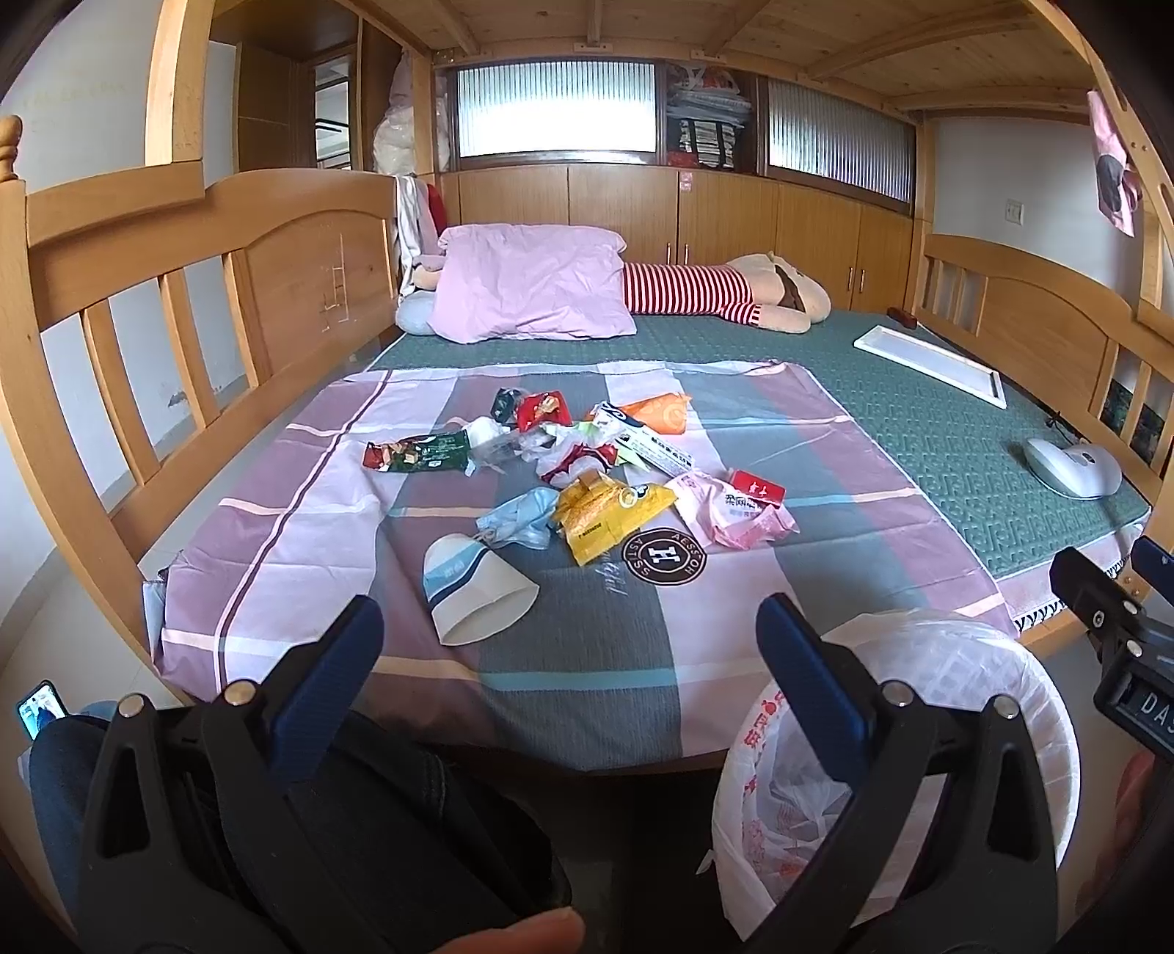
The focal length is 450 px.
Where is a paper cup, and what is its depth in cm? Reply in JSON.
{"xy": [475, 594], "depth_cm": 34.4}
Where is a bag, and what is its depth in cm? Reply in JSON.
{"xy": [919, 650], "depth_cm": 24.5}
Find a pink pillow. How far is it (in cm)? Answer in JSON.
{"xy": [507, 279], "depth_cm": 103.4}
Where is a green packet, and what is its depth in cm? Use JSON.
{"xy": [430, 452], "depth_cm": 55.4}
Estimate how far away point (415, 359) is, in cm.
94.2
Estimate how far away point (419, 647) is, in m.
0.337
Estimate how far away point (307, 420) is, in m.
0.669
